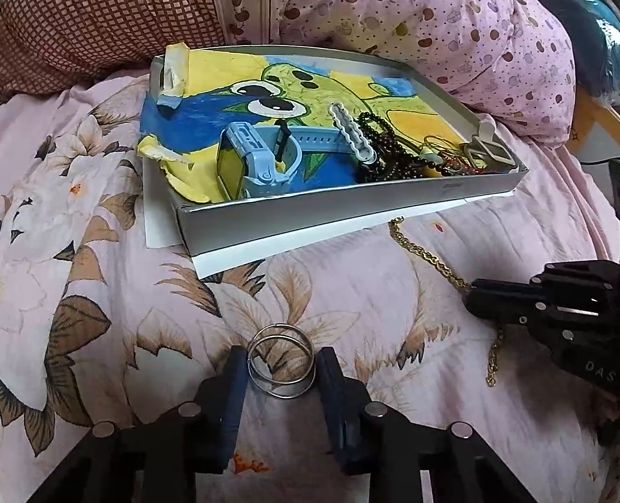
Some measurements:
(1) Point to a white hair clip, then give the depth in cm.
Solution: (353, 131), 20 centimeters
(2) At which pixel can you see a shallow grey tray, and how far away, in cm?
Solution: (334, 204), 15 centimeters
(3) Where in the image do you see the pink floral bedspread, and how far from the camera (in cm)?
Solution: (52, 284), 10 centimeters
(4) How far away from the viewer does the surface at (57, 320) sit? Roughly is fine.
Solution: 8 centimeters
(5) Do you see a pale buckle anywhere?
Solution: yes
